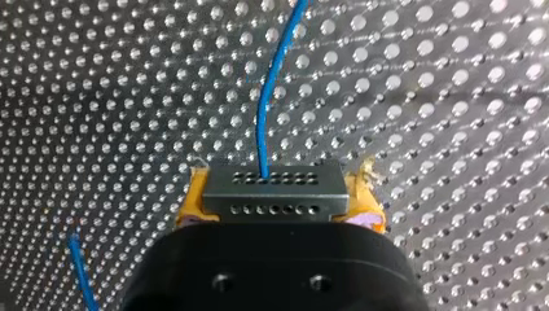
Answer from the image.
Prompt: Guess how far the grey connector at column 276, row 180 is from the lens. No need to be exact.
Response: 12 centimetres

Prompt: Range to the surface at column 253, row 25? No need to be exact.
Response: 28 centimetres

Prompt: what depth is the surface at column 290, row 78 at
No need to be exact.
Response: 28 centimetres

